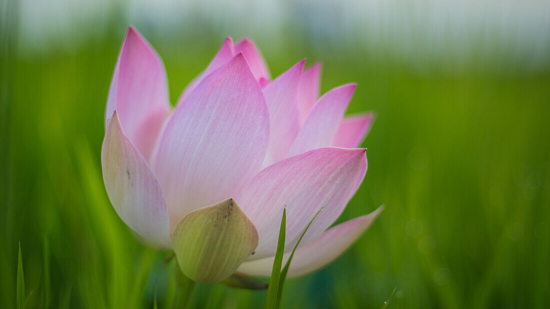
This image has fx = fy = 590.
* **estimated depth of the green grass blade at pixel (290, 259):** 31.1 centimeters.
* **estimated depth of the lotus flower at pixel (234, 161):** 32.4 centimeters.
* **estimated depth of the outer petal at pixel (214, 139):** 32.1 centimeters.
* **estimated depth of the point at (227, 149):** 32.3 centimeters.
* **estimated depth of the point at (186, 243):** 32.1 centimeters.
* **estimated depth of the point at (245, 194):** 32.2 centimeters.
